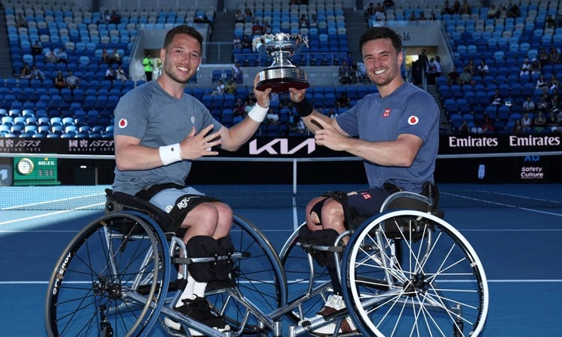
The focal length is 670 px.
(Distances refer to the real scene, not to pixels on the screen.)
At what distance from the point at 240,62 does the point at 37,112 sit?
7.04 m

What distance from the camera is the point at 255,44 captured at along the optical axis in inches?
161

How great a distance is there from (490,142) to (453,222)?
28.2 feet

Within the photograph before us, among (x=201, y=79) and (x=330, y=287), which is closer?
(x=330, y=287)

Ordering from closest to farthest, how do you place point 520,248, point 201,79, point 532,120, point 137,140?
point 137,140
point 520,248
point 532,120
point 201,79

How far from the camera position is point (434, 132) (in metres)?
3.69

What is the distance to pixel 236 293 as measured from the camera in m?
3.60

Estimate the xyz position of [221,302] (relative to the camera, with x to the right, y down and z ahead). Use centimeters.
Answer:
(-42, 94, 476)

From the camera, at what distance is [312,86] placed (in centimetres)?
2259

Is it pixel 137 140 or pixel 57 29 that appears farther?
pixel 57 29

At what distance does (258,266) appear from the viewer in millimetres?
6129

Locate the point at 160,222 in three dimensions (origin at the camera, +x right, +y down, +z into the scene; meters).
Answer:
(-0.61, 0.27, 3.40)

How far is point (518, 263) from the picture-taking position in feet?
20.4

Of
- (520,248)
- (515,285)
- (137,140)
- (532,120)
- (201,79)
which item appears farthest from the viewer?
(201,79)

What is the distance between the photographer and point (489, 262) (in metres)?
6.27

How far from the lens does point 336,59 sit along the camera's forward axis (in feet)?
77.5

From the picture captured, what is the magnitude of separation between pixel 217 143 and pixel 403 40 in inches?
971

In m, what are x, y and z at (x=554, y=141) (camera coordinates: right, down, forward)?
(6.96, -0.70, 17.16)

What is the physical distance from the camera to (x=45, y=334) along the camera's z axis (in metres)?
3.86

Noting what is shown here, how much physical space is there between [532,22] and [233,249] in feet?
86.7

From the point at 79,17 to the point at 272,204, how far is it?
19.4 metres

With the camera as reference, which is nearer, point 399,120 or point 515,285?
point 399,120

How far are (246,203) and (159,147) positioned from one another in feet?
30.4
